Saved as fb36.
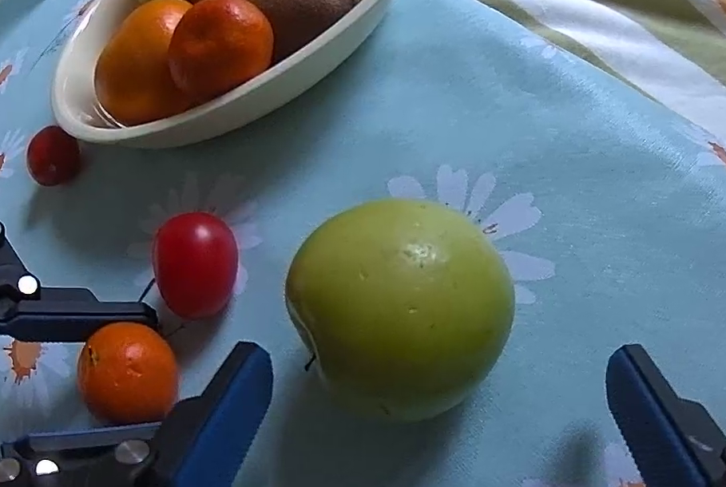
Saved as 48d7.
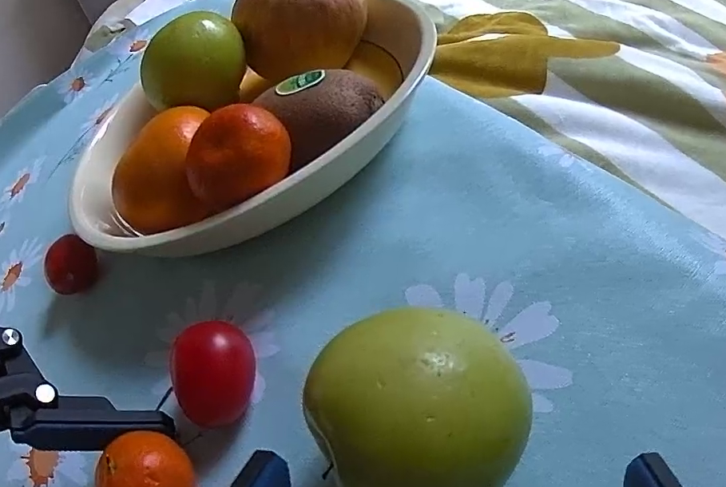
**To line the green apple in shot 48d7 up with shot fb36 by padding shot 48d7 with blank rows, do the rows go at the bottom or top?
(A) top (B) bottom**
B

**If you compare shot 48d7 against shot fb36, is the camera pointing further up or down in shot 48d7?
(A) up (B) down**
A

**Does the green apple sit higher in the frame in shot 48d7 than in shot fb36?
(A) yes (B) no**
B

